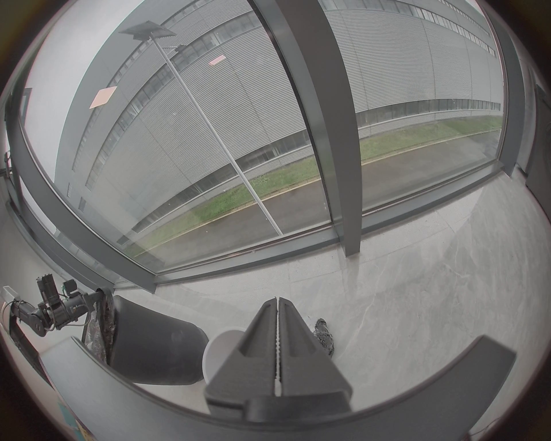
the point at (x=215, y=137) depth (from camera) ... 39.5 cm
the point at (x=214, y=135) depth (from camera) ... 38.8 cm
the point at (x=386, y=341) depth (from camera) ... 33.2 cm
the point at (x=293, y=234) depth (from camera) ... 70.8 cm
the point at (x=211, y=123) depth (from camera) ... 36.3 cm
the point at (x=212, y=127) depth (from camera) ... 37.2 cm
